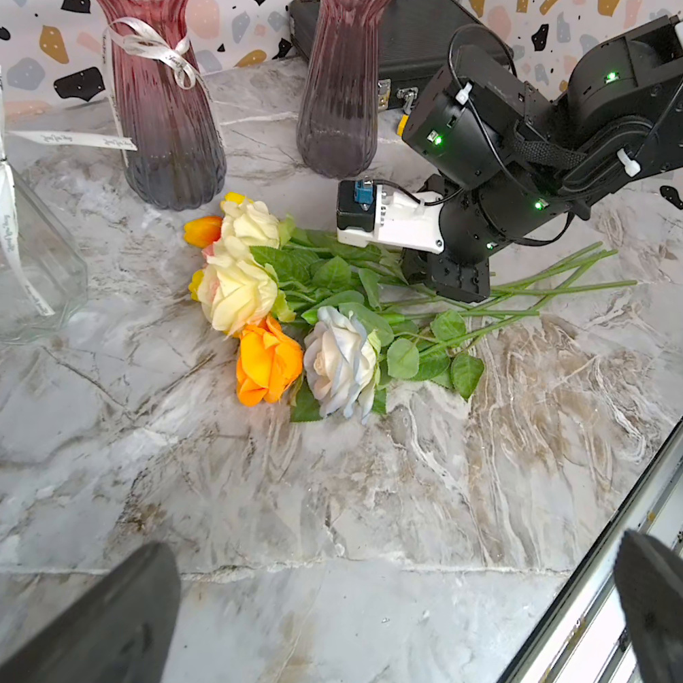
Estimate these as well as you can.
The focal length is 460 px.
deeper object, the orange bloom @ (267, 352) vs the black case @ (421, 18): the black case
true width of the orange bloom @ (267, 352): 5.0cm
